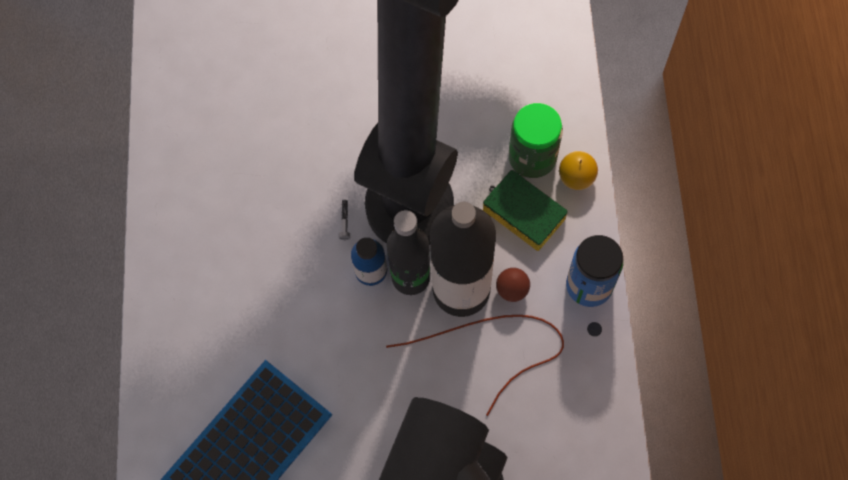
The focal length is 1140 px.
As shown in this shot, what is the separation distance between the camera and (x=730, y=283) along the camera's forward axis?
2.324 m

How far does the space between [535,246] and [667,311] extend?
38.62 inches

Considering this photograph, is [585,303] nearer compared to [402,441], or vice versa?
[402,441]

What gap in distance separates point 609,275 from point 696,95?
1043mm

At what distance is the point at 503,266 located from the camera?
68.43 inches

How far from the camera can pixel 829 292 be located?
175.6 cm

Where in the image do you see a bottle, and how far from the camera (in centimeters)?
(408, 255), 158.0 centimeters

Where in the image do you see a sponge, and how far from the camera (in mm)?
(524,210), 1735 mm

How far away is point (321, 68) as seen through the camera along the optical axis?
186.6cm

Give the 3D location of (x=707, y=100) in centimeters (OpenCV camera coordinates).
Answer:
(60.2, -29.6, 241.5)

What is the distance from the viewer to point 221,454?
1633 mm

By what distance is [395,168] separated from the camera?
1.555 metres

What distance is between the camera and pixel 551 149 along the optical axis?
1697 mm

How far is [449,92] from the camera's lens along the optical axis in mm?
1845

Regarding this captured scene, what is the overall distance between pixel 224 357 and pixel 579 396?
0.529m

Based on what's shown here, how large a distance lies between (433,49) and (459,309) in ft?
1.578

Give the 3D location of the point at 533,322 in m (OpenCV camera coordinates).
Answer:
(0.164, 0.124, 1.706)

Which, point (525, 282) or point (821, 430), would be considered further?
point (821, 430)

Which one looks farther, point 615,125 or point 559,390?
point 615,125
